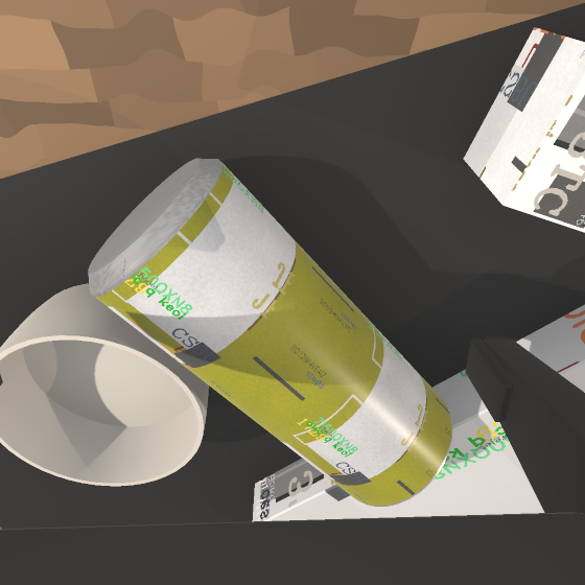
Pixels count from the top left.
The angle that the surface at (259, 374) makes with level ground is 3 degrees.
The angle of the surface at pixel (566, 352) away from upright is 0 degrees.
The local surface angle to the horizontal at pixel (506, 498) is 0 degrees.
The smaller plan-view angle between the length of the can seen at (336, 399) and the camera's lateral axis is 51 degrees.
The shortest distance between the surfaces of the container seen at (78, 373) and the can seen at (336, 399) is 0.6 cm.
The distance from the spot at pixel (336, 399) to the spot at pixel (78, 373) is 11.4 cm.
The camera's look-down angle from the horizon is 56 degrees.
